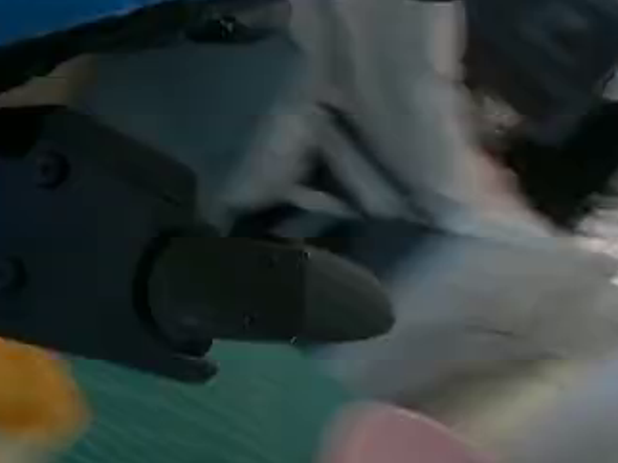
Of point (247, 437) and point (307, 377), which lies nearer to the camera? point (247, 437)
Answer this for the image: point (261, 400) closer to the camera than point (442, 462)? no
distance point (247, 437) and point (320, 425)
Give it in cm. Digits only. 8.7
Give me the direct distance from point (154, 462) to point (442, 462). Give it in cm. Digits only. 14.5
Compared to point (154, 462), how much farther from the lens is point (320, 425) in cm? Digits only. 15.0
